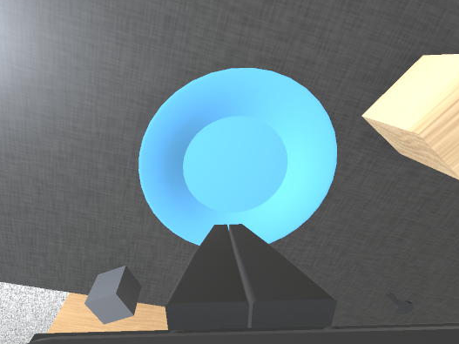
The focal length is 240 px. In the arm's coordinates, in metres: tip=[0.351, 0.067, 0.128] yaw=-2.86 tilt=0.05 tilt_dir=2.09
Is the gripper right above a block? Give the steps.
Block: at (435, 113)
Spot straight below the gripper: (213, 151)
Offset right in the image ~ 0.141 m
Offset up in the image ~ 0.039 m
Image right, in the arm's axes = (cos(yaw), sin(yaw)) = (cos(-2.86), sin(-2.86)) = (-0.961, -0.278)
Image up, in the arm's axes = (-sin(yaw), cos(yaw)) = (0.278, -0.961)
Move = offset right * image right + offset up * image up = 0.141 * (-0.961, -0.278) + 0.039 * (0.278, -0.961) = (-0.125, -0.077) m
Goal = tip + move = (0.351, 0.067) + (-0.125, -0.077) = (0.226, -0.010) m
Distance to move = sqrt((-0.125)**2 + (-0.077)**2) = 0.147 m
Lined up (within 0.02 m)? 0.147 >= 0.02, so no
